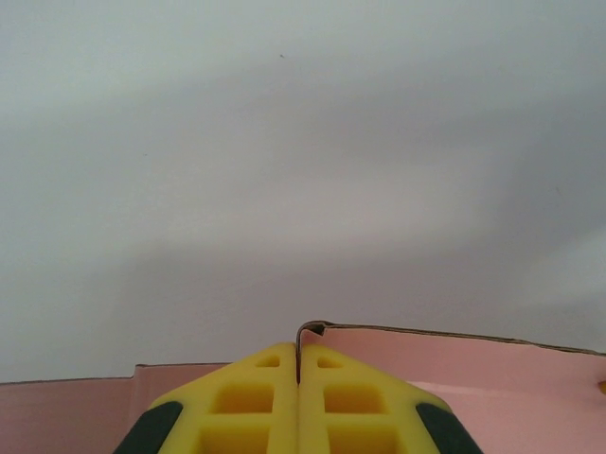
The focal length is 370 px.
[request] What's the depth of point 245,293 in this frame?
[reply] Around 18.9 centimetres.
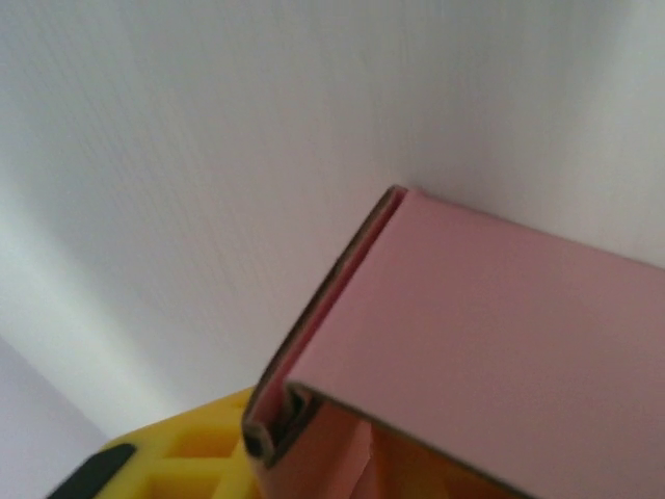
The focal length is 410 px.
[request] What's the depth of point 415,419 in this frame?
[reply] Around 5.3 centimetres.
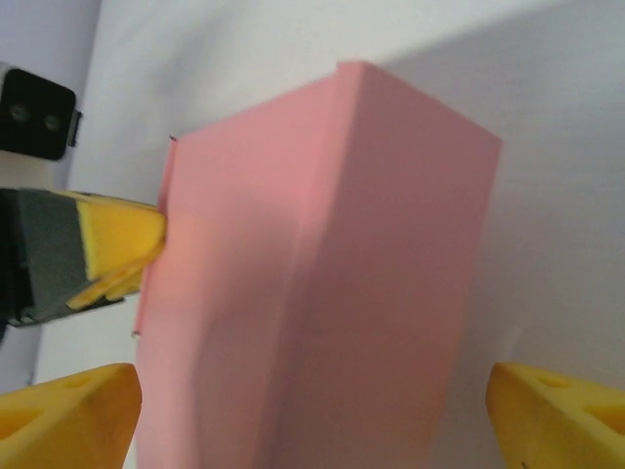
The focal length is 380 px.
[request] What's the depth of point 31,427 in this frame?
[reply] Around 6.3 centimetres.
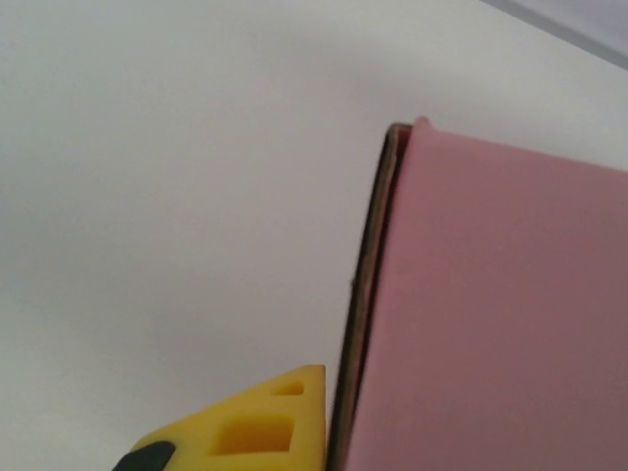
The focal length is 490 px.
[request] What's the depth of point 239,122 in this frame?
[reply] Around 30.4 centimetres.
